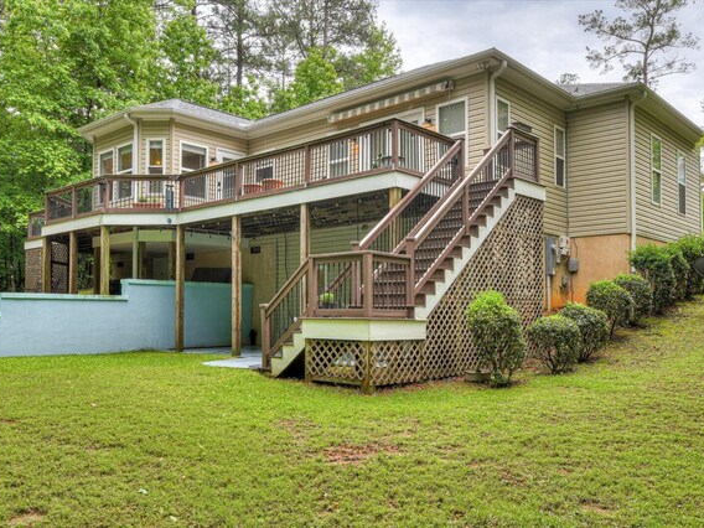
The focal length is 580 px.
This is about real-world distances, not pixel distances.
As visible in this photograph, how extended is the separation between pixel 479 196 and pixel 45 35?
18.3 metres

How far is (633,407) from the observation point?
6039 mm

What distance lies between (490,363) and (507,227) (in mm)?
2998

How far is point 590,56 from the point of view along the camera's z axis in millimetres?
26277

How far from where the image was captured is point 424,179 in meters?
9.20

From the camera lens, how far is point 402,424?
19.0ft

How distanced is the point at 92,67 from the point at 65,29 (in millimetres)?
2158

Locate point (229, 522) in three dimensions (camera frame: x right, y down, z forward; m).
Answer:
(-0.79, 1.67, 3.79)

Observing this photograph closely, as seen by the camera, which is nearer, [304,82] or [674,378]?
[674,378]

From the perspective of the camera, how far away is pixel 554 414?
590 centimetres

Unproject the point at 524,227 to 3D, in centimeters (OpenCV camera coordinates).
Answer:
(310, -66, 1044)

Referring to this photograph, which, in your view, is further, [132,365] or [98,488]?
[132,365]

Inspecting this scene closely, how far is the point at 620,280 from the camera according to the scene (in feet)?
34.9

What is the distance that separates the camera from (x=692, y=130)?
1627 cm

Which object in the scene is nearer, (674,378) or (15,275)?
(674,378)

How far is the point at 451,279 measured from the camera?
869 cm

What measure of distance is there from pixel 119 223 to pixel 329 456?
11.0 m

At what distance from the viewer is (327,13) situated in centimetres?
3100

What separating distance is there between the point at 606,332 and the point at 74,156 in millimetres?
19562

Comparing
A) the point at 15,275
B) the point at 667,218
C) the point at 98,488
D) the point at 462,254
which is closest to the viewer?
the point at 98,488

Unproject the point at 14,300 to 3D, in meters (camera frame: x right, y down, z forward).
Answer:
(-6.76, 0.73, 11.78)

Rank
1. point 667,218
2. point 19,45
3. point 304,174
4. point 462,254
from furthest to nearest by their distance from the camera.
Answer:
point 19,45 → point 667,218 → point 304,174 → point 462,254

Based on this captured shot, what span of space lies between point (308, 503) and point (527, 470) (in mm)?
1715
